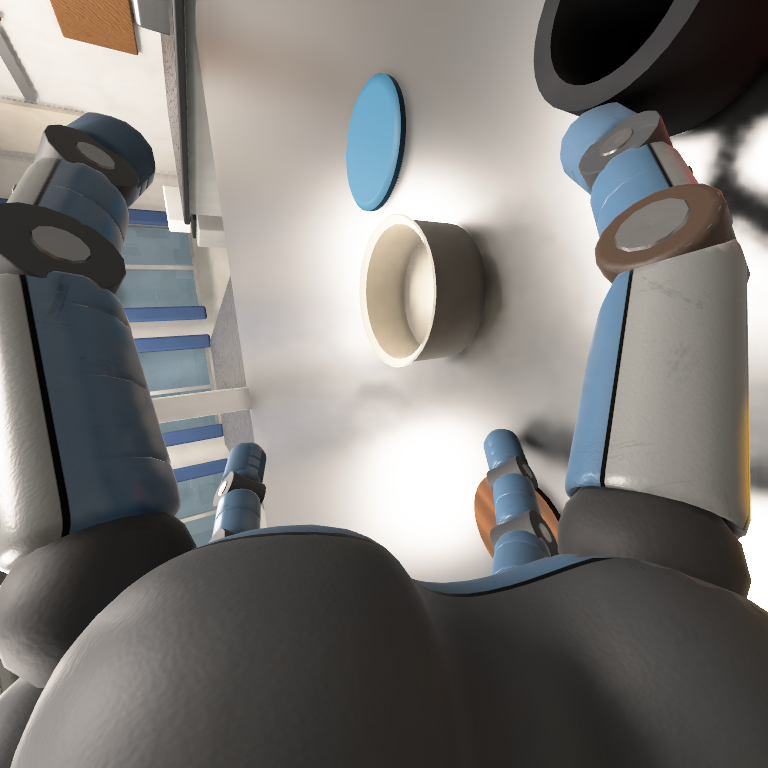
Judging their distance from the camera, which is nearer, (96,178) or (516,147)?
(96,178)

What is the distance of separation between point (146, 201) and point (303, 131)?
5561 mm

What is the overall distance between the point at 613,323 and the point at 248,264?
3.447 ft

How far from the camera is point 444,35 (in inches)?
9.33

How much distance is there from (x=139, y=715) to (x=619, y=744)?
42 millimetres

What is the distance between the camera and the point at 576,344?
0.608 ft

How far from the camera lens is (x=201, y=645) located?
0.086 feet

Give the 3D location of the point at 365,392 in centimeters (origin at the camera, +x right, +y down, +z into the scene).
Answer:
(-2.2, 1.0, 42.1)

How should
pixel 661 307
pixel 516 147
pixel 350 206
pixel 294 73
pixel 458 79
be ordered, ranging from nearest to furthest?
1. pixel 661 307
2. pixel 516 147
3. pixel 458 79
4. pixel 350 206
5. pixel 294 73

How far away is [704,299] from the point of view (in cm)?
6.0

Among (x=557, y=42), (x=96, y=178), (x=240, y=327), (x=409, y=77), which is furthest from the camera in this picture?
(x=240, y=327)

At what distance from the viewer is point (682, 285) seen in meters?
0.062

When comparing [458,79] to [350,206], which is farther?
[350,206]

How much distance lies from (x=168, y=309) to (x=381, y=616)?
5393 mm

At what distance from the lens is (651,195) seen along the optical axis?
0.249ft

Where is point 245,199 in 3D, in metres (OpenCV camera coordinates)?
(-0.348, -0.463, 0.896)

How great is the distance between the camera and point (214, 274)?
198.79 inches

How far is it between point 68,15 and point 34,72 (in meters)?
0.842

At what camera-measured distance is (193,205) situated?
333.9 centimetres

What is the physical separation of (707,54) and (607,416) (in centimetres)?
12.6

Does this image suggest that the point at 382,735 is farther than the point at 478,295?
No

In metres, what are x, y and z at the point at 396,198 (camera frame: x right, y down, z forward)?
(0.011, -0.162, 0.311)

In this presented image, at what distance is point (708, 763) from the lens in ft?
0.100
